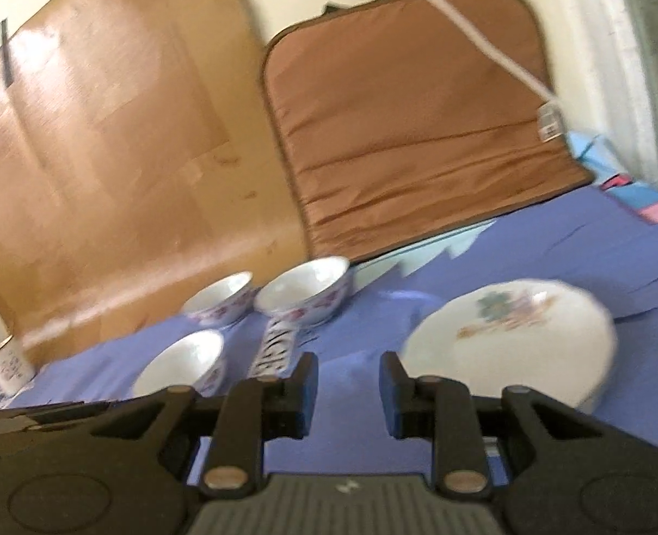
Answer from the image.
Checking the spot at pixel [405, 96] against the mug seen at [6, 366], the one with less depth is the spot at pixel [405, 96].
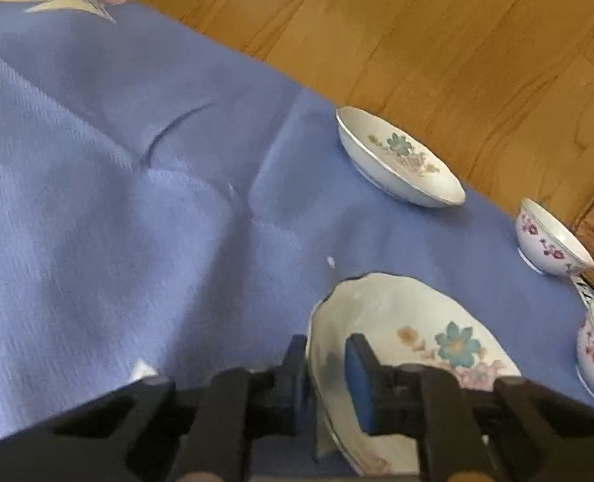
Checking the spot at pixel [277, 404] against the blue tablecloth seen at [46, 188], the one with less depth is the spot at pixel [277, 404].
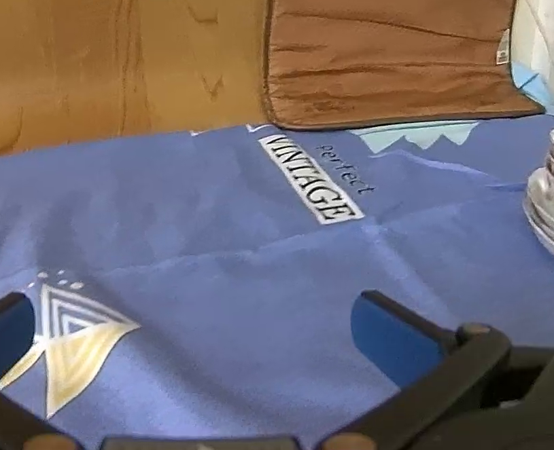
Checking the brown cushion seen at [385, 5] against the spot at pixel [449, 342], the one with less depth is the spot at pixel [449, 342].
